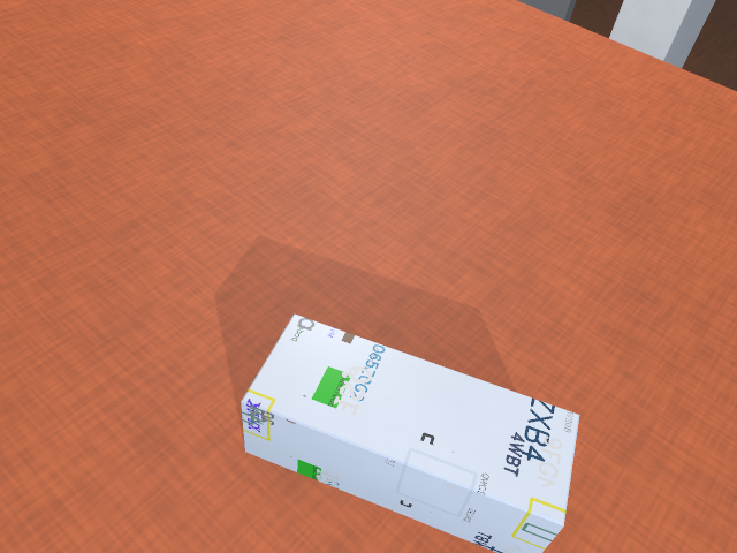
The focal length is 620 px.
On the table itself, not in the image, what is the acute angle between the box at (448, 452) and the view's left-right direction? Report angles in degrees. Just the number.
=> 20
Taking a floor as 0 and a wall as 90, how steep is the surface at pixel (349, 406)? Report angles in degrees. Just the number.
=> 0
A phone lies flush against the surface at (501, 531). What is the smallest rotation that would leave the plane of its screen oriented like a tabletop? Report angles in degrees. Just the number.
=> 90
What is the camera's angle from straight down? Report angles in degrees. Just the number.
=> 44
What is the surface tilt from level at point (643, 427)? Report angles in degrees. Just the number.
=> 0
